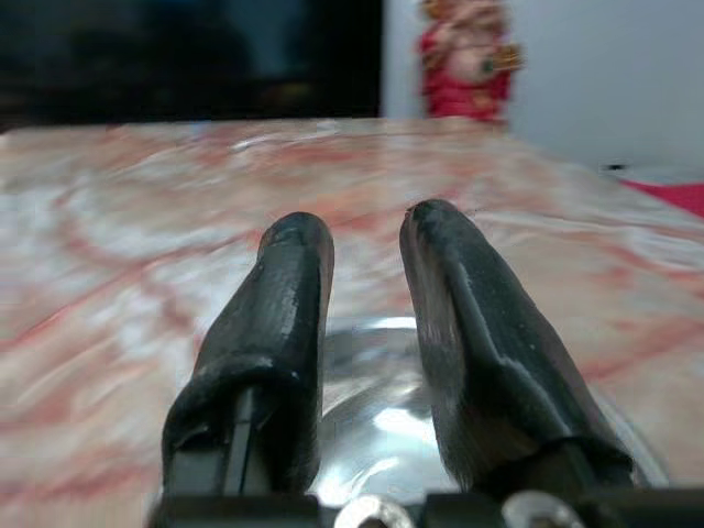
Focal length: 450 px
how far away is the shiny plate at (x=367, y=407) from the camera in this shot
[A] 215 millimetres
[B] 109 millimetres
A
How far into the scene is the spot at pixel (x=151, y=371), counting from the camera?
[A] 535 millimetres
[B] 366 millimetres
[C] 251 millimetres
[D] 172 millimetres
C
Report the depth difference of the spot at pixel (x=158, y=354) with respect to the spot at pixel (x=310, y=480).
[A] 359 millimetres
[B] 180 millimetres
[C] 91 millimetres
[D] 46 millimetres
B
Range to the spot at pixel (x=120, y=175)?
[A] 556 millimetres
[B] 929 millimetres
A
Which one is farther, camera-wise: the spot at pixel (x=196, y=333) or the spot at pixel (x=286, y=127)?
[A] the spot at pixel (x=196, y=333)
[B] the spot at pixel (x=286, y=127)
B
Give me the range from the camera to the spot at pixel (x=365, y=138).
[A] 1715 millimetres
[B] 3500 millimetres
[C] 7142 millimetres
[D] 840 millimetres
D
